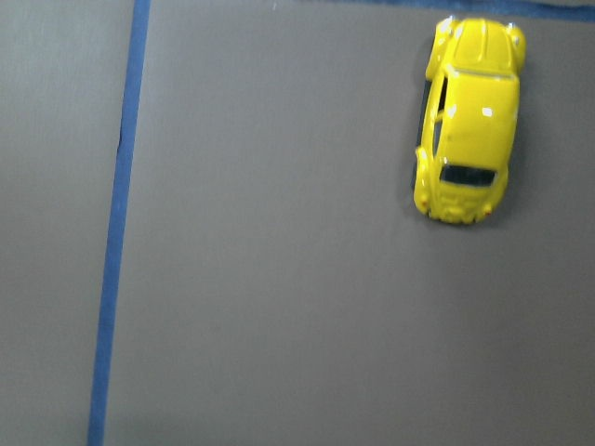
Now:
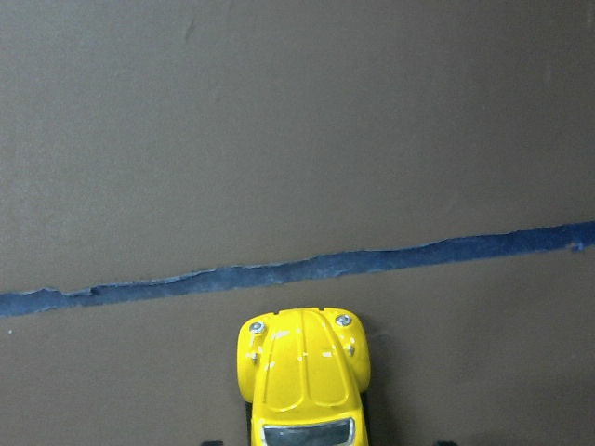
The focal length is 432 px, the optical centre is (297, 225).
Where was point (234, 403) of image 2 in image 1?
[415, 87]
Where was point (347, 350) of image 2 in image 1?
[513, 41]
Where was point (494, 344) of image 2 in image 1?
out of view
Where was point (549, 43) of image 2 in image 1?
out of view
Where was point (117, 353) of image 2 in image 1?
[342, 35]
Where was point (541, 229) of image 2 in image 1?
out of view
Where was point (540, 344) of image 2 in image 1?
out of view
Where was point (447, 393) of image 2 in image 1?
[566, 110]
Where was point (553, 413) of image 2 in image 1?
out of view
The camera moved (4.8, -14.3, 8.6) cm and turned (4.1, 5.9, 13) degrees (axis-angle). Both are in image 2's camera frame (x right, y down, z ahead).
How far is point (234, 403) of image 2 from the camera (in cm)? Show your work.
Match in image 1: (415, 87)
Lens distortion: small
With the camera's turn undone = (415, 87) rotated by (-4.1, -5.9, -13) degrees = (338, 105)
Disparity in y = 105 - 403 = -298 px
Pixels from centre = 105 - 225 = -120 px
Depth = (focal length * move down - pixels from centre * move ahead) / disparity = (432 * (-14.3) - (-120) * 8.6) / (-298) = (-6177.6 - (-1032)) / (-298) = -5145.6 / (-298) = 17.3 cm
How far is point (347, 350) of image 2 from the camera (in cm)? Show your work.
Match in image 1: (513, 41)
Lens distortion: small
With the camera's turn undone = (513, 41) rotated by (-4.1, -5.9, -13) degrees = (415, 47)
Disparity in y = 47 - 350 = -303 px
Pixels from centre = 47 - 225 = -178 px
Depth = (focal length * move down - pixels from centre * move ahead) / disparity = (432 * (-14.3) - (-178) * 8.6) / (-303) = (-6177.6 - (-1530.8)) / (-303) = -4646.8 / (-303) = 15.3 cm
